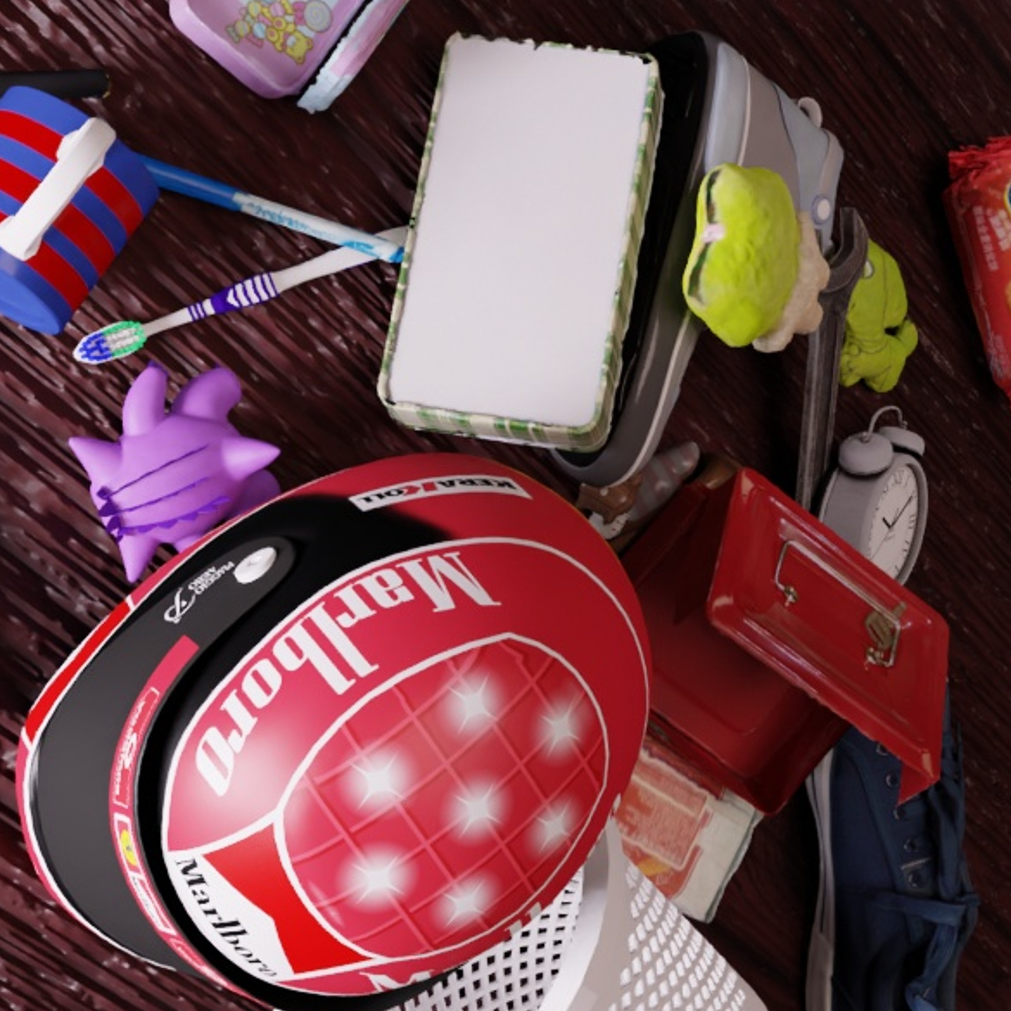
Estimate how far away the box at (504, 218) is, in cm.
79.9
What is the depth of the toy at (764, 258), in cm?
82.6
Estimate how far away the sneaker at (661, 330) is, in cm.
89.0
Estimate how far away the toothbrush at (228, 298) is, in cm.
76.9
